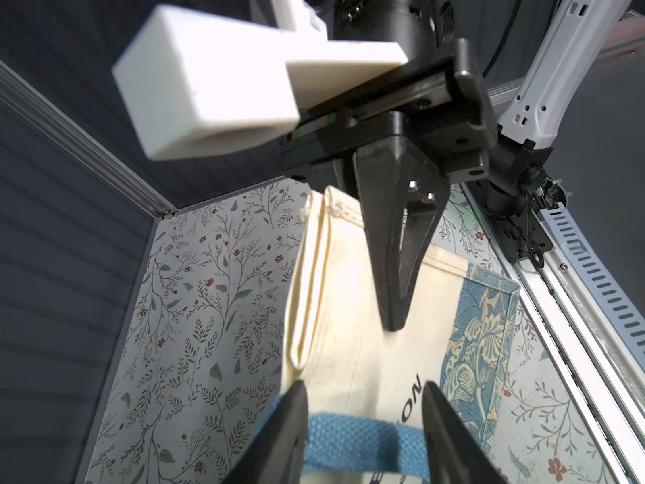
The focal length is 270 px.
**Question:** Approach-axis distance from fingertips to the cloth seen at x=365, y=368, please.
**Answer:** 1.4 cm.

